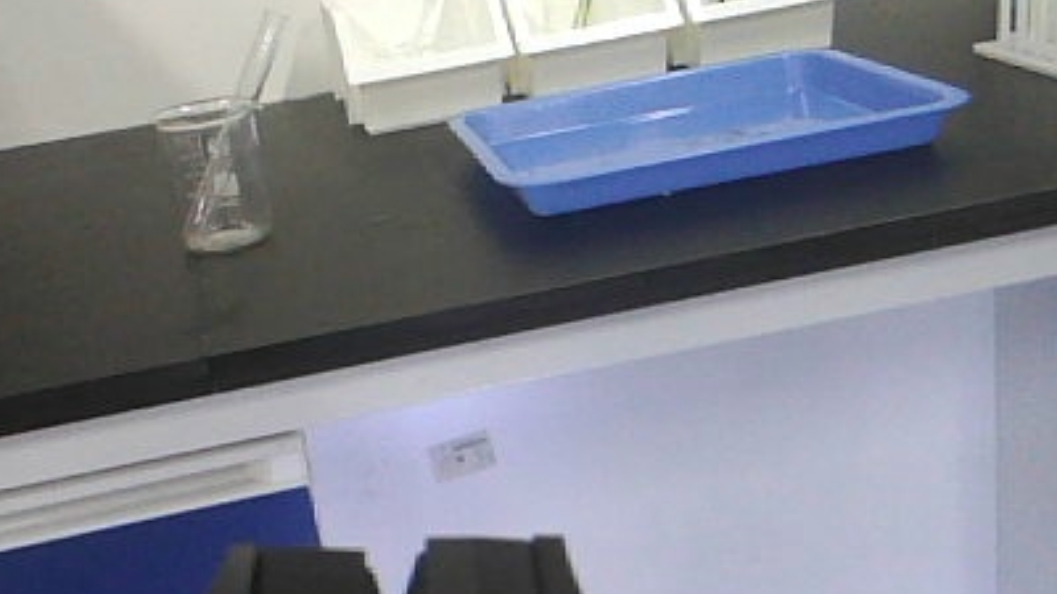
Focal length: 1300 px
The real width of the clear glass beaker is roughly 6cm.
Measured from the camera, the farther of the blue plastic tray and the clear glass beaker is the blue plastic tray.
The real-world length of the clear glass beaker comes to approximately 11cm.
